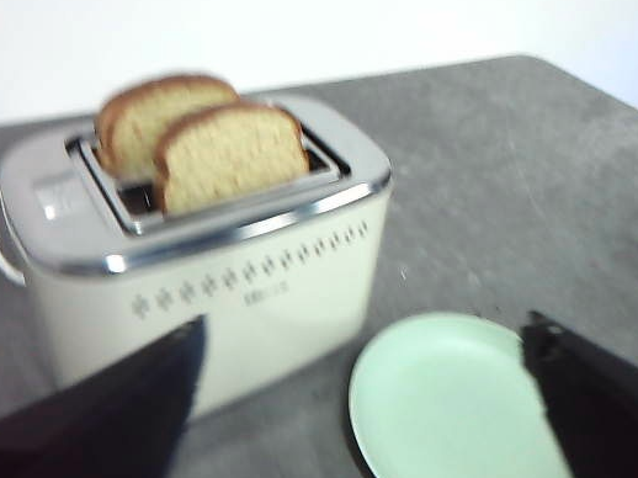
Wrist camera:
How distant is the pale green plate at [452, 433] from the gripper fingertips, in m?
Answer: 0.353 m
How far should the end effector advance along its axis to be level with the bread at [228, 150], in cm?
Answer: 23.0 cm
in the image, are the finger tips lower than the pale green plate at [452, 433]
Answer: No
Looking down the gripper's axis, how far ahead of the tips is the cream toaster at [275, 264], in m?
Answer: 0.216 m
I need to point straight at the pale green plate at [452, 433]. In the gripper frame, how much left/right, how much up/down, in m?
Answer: Right by 0.068 m / down by 0.245 m
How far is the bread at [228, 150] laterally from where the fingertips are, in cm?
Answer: Left by 8.8 cm
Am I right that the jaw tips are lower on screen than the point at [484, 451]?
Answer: No
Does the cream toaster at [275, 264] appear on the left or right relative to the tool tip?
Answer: Left
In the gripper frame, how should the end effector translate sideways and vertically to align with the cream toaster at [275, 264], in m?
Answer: Left by 0.060 m / down by 0.084 m
